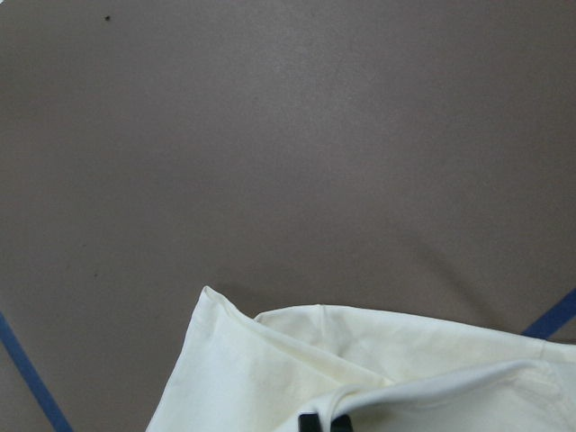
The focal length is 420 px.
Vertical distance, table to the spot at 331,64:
0.0 inches.
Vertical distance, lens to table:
9.4 inches.
